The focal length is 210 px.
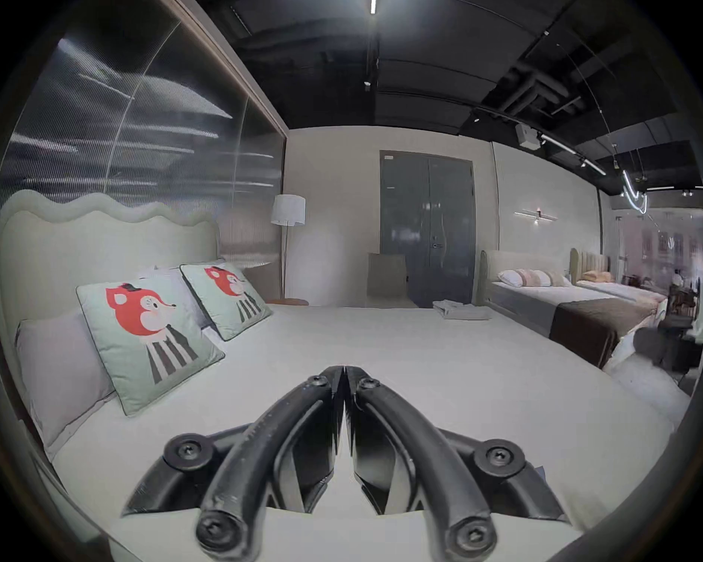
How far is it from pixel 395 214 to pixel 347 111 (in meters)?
1.794

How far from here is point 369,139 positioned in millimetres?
2630

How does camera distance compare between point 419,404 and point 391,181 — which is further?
point 391,181

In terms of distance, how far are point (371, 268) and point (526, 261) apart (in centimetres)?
256.7

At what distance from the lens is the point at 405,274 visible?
200.7 cm

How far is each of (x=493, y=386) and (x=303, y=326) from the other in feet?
2.757

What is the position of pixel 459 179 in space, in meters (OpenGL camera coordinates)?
(1.611, 1.512, -2.668)

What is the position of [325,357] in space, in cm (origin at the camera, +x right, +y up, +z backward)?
(-8.9, -26.8, -71.1)

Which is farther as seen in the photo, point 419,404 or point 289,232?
point 289,232

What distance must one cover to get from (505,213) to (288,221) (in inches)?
124.90

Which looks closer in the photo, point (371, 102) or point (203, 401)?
point (203, 401)

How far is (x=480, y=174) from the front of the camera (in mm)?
2636

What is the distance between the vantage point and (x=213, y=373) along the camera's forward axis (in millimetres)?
535

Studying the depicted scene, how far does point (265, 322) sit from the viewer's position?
1032 millimetres

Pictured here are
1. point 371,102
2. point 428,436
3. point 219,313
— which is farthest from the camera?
point 371,102

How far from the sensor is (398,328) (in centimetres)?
98.6

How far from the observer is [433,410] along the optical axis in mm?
427

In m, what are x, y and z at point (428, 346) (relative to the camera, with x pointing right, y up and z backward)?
(0.307, -0.262, -0.789)

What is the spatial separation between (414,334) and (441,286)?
2248 mm

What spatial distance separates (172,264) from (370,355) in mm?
1121

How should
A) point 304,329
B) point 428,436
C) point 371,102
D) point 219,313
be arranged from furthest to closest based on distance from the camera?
point 371,102
point 304,329
point 219,313
point 428,436

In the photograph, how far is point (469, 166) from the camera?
262.8cm

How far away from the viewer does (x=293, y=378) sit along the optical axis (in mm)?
575
